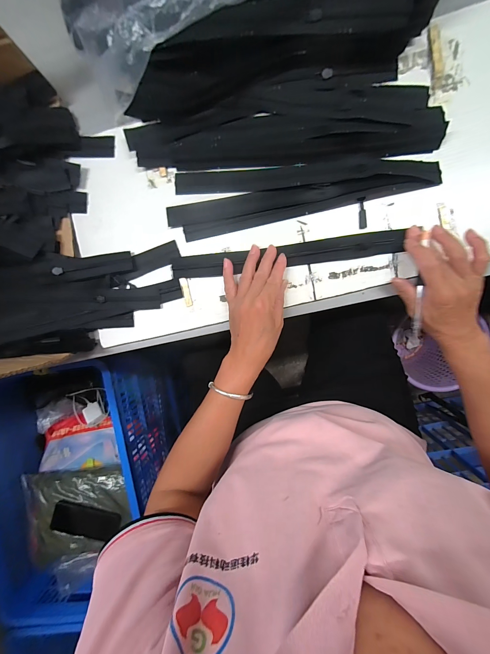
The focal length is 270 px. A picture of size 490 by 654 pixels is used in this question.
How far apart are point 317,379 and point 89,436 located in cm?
67.0

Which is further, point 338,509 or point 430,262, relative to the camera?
point 430,262

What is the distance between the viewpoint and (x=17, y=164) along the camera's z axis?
1.254 feet

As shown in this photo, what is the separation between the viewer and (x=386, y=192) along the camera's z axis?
1.166 ft

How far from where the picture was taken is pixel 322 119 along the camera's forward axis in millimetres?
351

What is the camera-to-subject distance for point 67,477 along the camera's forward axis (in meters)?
0.727

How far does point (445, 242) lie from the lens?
337mm

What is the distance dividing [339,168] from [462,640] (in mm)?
432

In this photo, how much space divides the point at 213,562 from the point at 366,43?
0.572 metres

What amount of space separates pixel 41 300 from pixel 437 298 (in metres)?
0.544

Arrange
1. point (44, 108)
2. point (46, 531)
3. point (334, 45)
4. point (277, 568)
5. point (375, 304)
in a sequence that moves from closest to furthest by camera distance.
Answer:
point (277, 568)
point (334, 45)
point (44, 108)
point (375, 304)
point (46, 531)

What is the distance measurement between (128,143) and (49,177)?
0.423ft

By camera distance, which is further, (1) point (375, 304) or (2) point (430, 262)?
(1) point (375, 304)

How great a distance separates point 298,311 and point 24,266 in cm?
39.6

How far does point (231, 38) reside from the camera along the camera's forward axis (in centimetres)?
32.3

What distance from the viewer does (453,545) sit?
7.66 inches

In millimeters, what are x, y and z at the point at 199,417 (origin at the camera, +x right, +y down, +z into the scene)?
(-63, 125, 370)

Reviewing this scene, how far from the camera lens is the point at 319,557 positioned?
0.667ft

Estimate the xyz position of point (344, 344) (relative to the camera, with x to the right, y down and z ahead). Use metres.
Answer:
(0.201, 0.035, 0.540)

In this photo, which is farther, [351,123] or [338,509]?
[351,123]

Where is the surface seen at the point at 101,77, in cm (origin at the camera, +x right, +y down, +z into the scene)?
(-18.8, -32.7, 35.1)

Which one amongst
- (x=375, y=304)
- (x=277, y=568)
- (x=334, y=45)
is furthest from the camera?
(x=375, y=304)

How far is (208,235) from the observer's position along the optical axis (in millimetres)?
396
